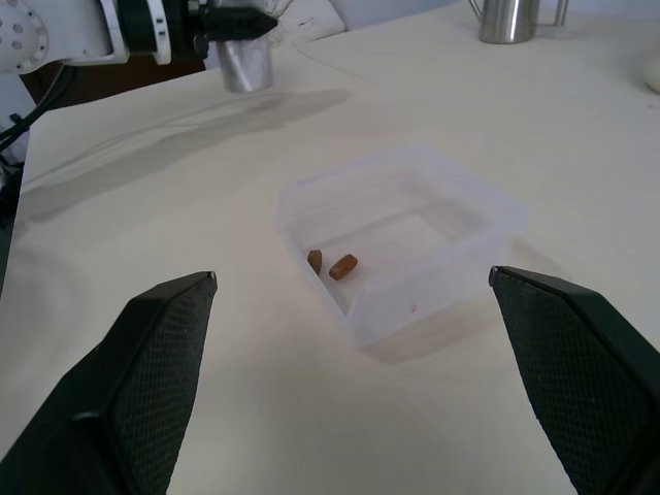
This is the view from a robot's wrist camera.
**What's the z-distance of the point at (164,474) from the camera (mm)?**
69

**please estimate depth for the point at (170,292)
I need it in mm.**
80

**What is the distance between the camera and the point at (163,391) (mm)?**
69

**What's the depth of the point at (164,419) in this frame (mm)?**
69

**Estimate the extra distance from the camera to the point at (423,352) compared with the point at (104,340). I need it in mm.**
133

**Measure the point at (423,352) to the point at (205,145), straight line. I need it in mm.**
325

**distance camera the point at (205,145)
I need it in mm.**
425

